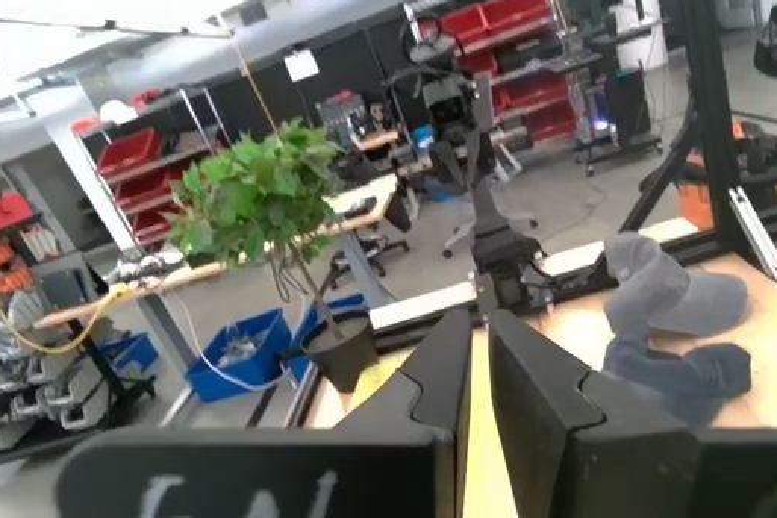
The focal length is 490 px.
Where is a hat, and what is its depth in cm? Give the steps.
Position in the image: (671, 299)
Endpoints: (620, 282), (745, 287)
Span in pixels = √((745 − 620)² + (287 − 282)²) = 125 px
Real span ≈ 16.8 cm
Depth = focal length × real span ÷ span in pixels = 490 × 16.8 ÷ 125 = 65.9 cm
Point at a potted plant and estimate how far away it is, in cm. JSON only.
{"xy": [255, 214], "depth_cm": 64.8}
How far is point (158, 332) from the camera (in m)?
3.110
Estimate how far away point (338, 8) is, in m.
5.194
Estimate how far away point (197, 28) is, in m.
4.966
